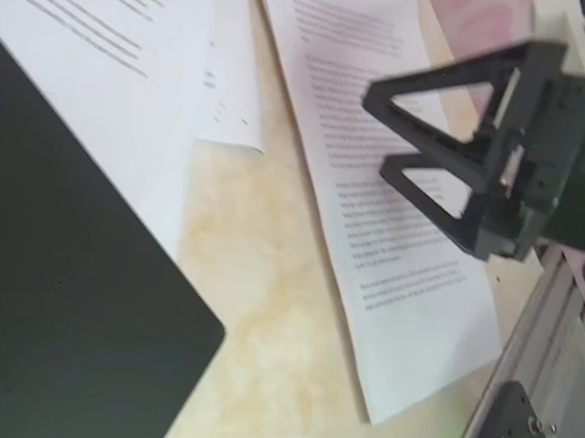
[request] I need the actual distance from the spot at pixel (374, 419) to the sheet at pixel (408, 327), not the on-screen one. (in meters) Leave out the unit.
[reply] 0.075
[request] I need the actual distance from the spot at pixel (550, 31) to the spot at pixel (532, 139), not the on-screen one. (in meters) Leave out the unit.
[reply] 0.087
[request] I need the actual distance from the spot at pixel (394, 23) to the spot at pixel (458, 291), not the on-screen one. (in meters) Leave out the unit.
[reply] 0.219
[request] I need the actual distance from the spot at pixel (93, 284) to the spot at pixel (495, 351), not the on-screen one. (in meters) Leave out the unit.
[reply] 0.368
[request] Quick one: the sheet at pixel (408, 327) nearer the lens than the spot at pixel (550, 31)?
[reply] No.
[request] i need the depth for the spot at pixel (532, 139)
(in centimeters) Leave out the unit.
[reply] 28.5
